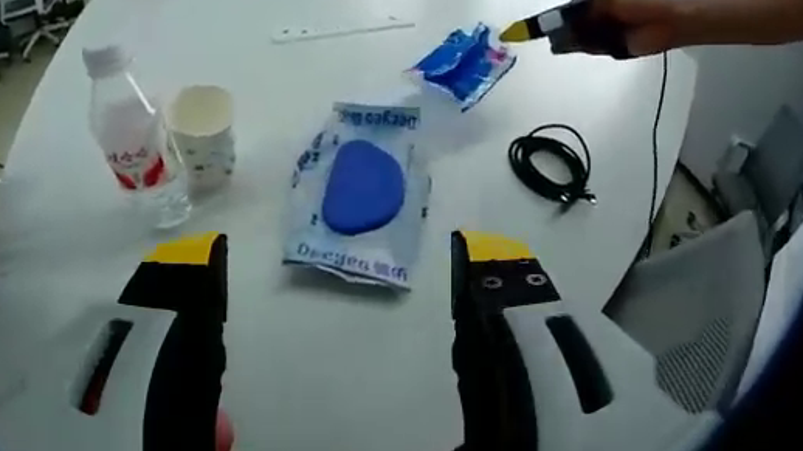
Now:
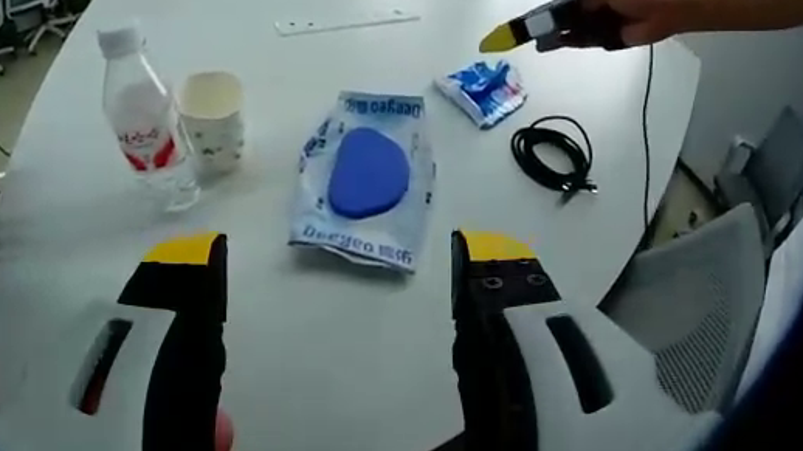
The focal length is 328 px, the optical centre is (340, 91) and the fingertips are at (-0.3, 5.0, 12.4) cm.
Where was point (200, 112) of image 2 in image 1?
[190, 129]
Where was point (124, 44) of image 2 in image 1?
[110, 63]
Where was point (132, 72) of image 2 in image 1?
[119, 91]
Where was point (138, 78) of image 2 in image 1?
[126, 97]
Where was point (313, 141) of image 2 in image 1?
[307, 155]
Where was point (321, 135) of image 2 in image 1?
[315, 148]
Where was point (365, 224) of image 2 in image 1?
[360, 241]
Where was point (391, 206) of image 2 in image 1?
[386, 222]
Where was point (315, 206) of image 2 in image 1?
[309, 223]
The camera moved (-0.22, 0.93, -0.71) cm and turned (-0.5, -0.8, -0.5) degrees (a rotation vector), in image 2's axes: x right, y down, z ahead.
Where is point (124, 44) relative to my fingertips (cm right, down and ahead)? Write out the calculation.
Same point in image 1: (110, 63)
Lens distortion: too large to triangulate
Depth by eye ≈ 17.0 cm
Right of the camera ≈ -13.4 cm
Down from the camera ≈ -3.0 cm
Offset = (right, down, depth) - fingertips = (-13.4, -3.0, 17.0) - (-0.3, 5.0, 12.4) = (-13.1, -8.0, 4.6) cm
Would closing now pinch that exact spot? no
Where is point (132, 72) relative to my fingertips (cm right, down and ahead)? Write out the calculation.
Same point in image 1: (119, 91)
Lens distortion: too large to triangulate
Depth by eye ≈ 18.2 cm
Right of the camera ≈ -13.5 cm
Down from the camera ≈ -1.3 cm
Offset = (right, down, depth) - fingertips = (-13.5, -1.3, 18.2) - (-0.3, 5.0, 12.4) = (-13.2, -6.3, 5.8) cm
Would closing now pinch that exact spot? no
